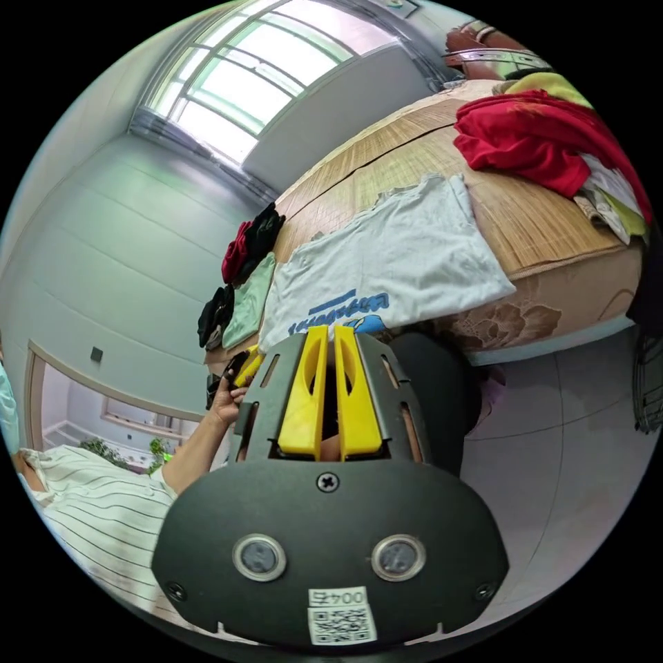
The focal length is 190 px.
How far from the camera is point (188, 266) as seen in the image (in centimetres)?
201.9

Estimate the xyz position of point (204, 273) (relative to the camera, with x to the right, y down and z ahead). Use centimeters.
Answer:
(-168.1, -84.9, 217.6)

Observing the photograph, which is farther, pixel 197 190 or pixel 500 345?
pixel 197 190

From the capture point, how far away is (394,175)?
0.601 m

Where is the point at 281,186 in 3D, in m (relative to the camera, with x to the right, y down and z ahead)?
(-0.821, -2.536, 2.617)

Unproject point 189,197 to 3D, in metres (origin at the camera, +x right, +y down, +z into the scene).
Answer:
(-2.149, -2.131, 2.008)

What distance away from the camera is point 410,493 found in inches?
1.65

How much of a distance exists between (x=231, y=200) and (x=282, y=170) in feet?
3.218

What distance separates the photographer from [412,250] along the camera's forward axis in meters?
0.396

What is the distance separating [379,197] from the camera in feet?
1.895

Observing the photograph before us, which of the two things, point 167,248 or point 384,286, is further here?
point 167,248

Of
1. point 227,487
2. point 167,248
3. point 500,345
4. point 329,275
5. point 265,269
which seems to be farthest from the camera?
point 167,248

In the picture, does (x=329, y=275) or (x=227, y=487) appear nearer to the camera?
(x=227, y=487)

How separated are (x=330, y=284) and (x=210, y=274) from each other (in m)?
2.423

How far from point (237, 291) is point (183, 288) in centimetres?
145.2

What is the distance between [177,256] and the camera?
1.905 m

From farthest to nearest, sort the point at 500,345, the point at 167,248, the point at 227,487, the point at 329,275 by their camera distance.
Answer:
the point at 167,248
the point at 329,275
the point at 500,345
the point at 227,487

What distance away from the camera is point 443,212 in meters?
0.359

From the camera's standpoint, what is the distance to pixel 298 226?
40.80 inches

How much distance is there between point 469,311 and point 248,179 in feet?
12.079

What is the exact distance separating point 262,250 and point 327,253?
78.4cm

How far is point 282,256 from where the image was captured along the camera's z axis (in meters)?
1.013

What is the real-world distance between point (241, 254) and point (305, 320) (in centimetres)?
101.8
